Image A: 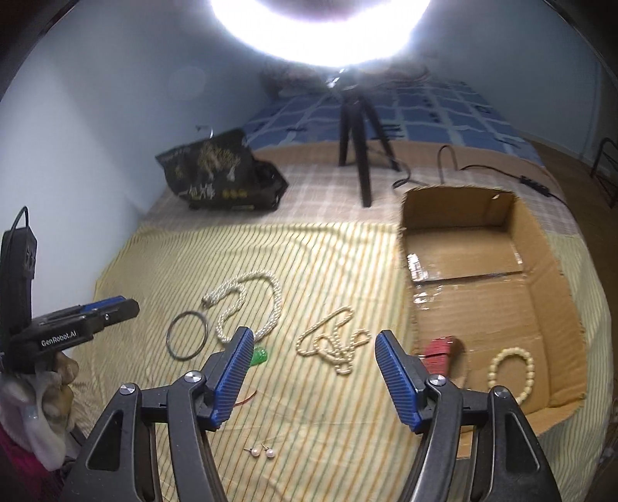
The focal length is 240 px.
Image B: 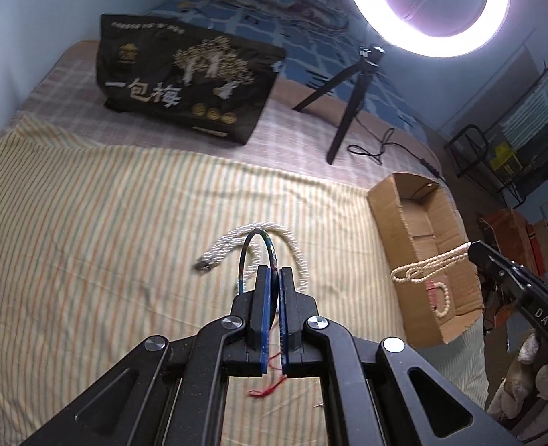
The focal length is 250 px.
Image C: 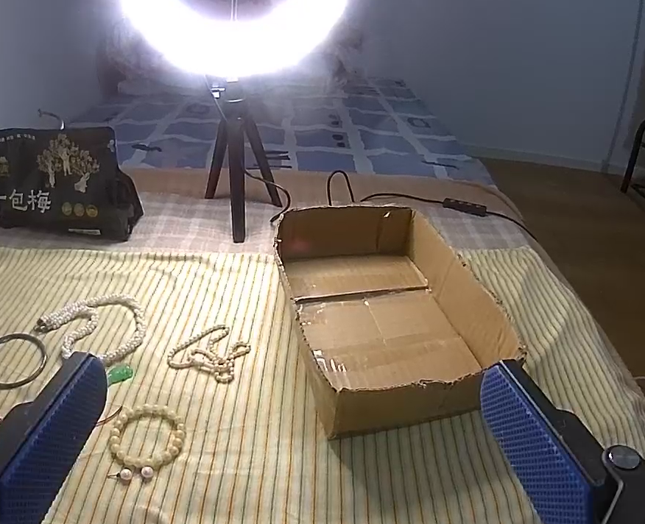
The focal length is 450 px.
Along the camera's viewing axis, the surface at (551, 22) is 1571mm out.
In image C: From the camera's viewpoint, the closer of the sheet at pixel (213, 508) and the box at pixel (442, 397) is the sheet.
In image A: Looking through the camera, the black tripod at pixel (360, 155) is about 305mm away.
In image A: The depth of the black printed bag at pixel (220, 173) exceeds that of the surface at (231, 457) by 168mm.
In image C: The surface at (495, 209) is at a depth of 697mm.
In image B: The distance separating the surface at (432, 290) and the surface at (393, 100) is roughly 715mm.
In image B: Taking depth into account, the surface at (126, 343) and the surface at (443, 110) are 2383mm apart.
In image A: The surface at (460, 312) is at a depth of 207mm.
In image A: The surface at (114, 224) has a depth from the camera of 422mm.
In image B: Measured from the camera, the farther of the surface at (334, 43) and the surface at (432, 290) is the surface at (334, 43).
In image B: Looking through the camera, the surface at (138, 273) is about 204mm away.
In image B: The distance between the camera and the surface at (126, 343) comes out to 172mm.
